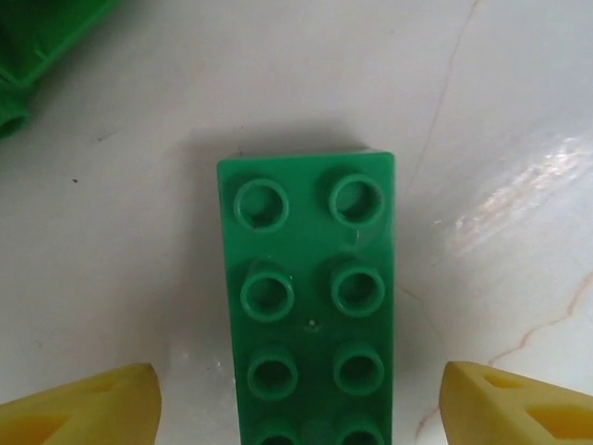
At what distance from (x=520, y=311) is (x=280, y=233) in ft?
0.219

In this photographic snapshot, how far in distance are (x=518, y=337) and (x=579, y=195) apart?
0.122 ft

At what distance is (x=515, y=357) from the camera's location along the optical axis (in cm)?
10.6

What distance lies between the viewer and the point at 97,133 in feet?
0.298

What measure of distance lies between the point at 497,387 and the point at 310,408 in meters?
0.035

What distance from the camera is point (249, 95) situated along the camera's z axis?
0.090m

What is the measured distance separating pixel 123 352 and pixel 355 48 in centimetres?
8.8

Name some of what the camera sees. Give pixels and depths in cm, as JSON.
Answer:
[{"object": "studded brick", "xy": [308, 309], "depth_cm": 8.0}, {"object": "pale worktop", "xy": [528, 100], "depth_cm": 9.3}]

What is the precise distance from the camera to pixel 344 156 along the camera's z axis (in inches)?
2.94

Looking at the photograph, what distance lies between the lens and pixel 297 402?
0.084 meters

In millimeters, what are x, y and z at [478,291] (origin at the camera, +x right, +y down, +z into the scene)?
(44, 17, 102)

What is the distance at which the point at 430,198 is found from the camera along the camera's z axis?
0.097 metres

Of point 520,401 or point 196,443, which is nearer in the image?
point 520,401

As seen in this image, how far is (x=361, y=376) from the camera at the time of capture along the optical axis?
0.266ft

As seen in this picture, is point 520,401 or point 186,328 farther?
point 186,328

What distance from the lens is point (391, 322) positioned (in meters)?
0.081

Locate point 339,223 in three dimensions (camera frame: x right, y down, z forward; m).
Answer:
(0.008, 0.000, 0.077)
